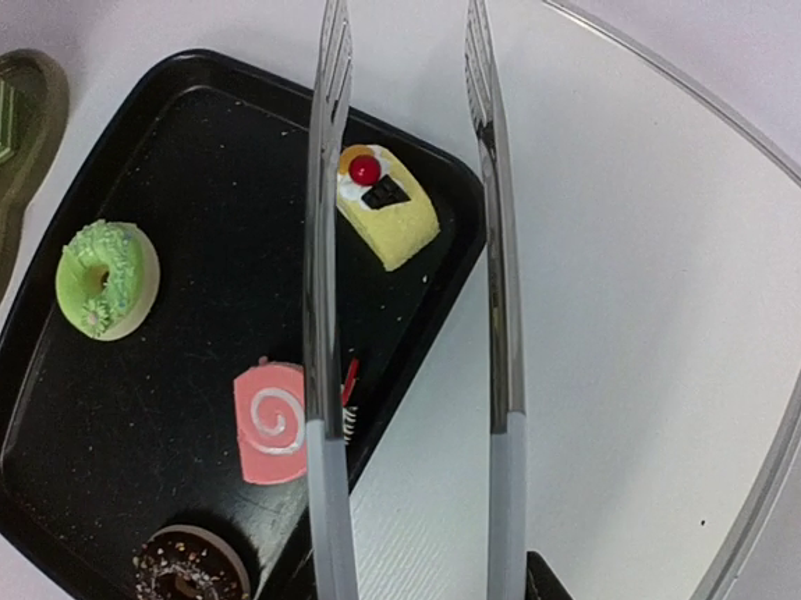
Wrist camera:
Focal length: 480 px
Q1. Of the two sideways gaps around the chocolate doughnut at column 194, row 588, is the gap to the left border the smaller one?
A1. yes

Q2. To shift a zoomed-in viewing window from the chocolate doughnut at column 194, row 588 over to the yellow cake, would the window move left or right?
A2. right

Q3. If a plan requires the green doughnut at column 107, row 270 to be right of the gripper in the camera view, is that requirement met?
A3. no

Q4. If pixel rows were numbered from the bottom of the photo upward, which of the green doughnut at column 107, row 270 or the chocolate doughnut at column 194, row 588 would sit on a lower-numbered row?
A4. the chocolate doughnut

